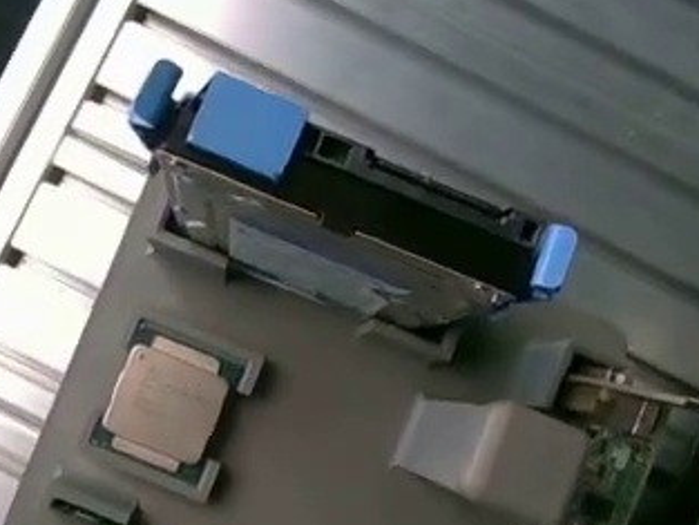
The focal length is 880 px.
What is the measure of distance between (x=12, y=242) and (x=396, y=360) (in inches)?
6.78

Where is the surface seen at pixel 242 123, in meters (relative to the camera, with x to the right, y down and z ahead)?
(-0.027, -0.034, 0.223)

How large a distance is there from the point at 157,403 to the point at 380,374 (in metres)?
0.095

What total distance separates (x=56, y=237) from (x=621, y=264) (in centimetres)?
24.8

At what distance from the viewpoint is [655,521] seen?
38.4 centimetres

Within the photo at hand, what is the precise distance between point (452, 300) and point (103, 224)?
0.179 m

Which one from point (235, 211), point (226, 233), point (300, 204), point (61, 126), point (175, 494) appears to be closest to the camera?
point (300, 204)

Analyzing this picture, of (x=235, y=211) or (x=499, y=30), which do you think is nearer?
(x=235, y=211)

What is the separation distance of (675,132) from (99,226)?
25.8 centimetres

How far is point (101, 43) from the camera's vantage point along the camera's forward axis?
0.385 meters

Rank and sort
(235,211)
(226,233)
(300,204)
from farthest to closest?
(226,233)
(235,211)
(300,204)

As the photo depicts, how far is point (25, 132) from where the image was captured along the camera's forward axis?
38.4 cm

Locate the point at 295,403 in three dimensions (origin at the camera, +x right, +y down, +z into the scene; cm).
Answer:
(-2.3, 5.9, 36.6)

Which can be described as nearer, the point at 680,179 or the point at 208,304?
the point at 208,304

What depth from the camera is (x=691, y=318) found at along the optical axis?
1.328 ft

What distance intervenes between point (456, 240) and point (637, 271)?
20.1cm

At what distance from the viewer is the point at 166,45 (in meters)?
0.389

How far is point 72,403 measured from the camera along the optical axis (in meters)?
0.355

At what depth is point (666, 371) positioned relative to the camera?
0.400 meters

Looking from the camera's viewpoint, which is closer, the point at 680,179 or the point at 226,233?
the point at 226,233

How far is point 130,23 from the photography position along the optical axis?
388 millimetres

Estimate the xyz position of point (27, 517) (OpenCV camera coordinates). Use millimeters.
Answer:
(-134, 106, 347)

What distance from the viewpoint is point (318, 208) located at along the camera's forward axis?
0.227 m
